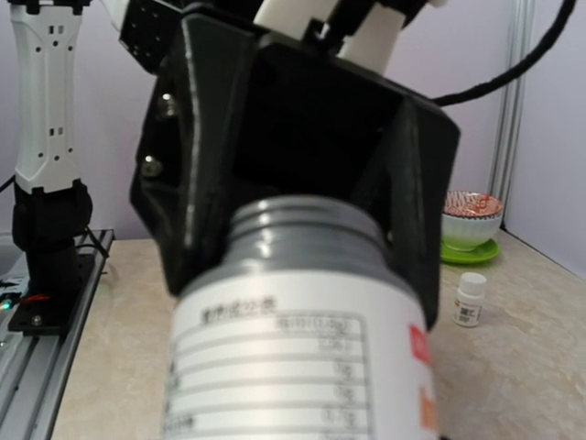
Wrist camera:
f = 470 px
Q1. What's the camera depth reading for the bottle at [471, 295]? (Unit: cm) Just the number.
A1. 51.3

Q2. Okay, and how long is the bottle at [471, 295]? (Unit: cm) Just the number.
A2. 6.4

